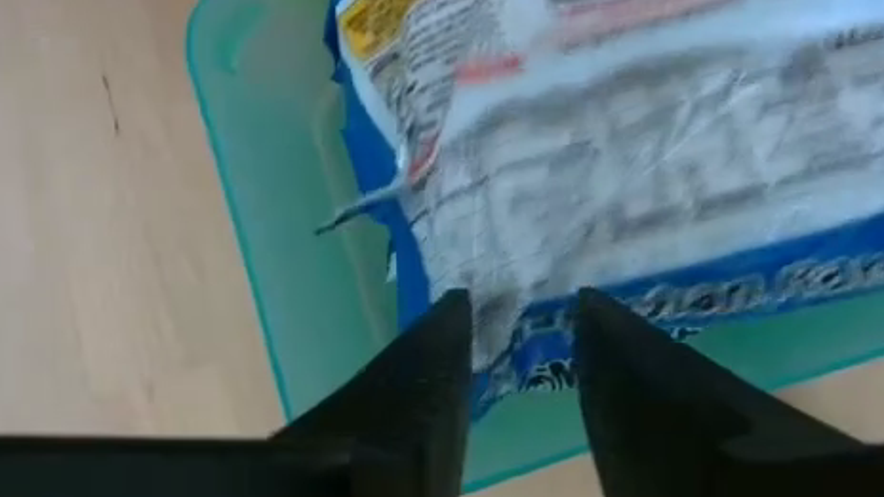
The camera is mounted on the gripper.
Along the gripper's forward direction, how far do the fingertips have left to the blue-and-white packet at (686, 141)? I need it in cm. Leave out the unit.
2.1
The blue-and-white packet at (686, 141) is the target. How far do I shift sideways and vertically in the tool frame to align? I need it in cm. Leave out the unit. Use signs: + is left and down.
-3.4, -2.6
